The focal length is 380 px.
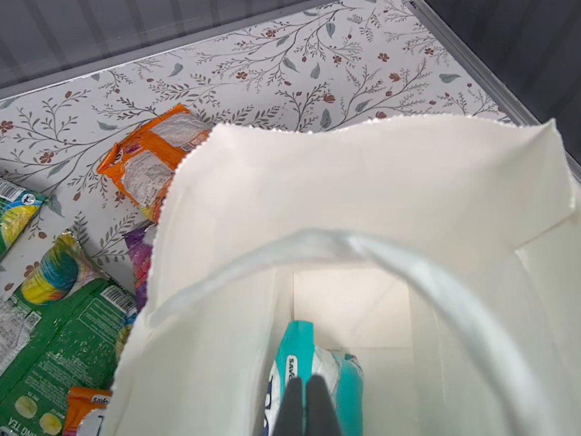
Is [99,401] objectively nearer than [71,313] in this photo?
Yes

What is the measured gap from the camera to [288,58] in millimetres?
544

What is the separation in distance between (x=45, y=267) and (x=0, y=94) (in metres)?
0.280

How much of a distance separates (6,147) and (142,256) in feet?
0.798

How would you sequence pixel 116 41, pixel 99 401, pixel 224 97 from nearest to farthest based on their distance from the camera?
1. pixel 99 401
2. pixel 224 97
3. pixel 116 41

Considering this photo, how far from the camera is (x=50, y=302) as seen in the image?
1.177ft

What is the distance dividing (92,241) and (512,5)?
0.633 meters

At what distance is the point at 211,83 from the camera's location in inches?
20.46

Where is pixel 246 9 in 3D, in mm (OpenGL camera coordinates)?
(-70, 316, -595)

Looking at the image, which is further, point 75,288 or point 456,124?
point 75,288

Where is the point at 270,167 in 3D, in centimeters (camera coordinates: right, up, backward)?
(-0.7, 1.8, -14.1)

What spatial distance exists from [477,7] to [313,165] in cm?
60.8

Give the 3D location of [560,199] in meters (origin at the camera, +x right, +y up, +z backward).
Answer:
(0.091, 0.006, -0.125)

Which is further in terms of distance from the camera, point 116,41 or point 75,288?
point 116,41

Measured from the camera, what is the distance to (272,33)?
22.22 inches

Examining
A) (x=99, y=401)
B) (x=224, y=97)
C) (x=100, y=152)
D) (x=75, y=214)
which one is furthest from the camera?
(x=224, y=97)

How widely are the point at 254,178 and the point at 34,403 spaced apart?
1.031ft

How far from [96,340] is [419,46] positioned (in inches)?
21.60

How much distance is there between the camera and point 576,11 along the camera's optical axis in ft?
1.478

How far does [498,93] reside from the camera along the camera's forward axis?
0.554m

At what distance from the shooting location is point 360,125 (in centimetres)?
12.9

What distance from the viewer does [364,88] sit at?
52.5 cm

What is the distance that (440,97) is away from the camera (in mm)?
522
